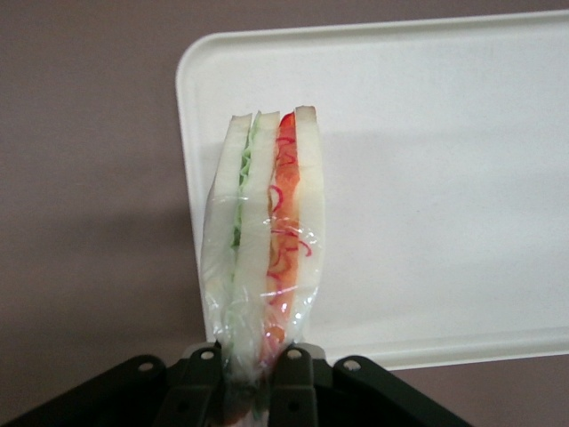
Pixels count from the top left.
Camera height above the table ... 0.270 meters
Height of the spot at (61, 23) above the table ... 0.000 meters
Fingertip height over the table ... 0.116 meters
